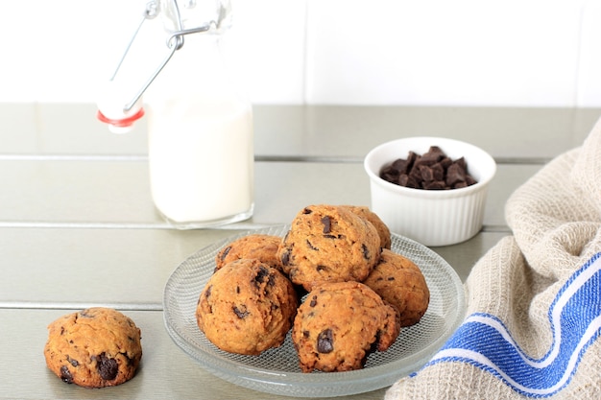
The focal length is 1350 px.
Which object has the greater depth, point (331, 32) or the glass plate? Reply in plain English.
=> Between the glass plate and point (331, 32), the one that lies farther from the camera is point (331, 32).
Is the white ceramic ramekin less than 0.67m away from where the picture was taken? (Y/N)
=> N
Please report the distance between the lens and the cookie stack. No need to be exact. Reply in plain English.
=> The z-distance from the camera to the cookie stack is 0.77m.
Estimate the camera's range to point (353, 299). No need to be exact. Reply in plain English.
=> The range from the camera to point (353, 299) is 0.76m.
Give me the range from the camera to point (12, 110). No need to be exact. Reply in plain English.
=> The range from the camera to point (12, 110) is 1.28m.
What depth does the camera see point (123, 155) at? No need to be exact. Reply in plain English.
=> The range from the camera to point (123, 155) is 1.15m.
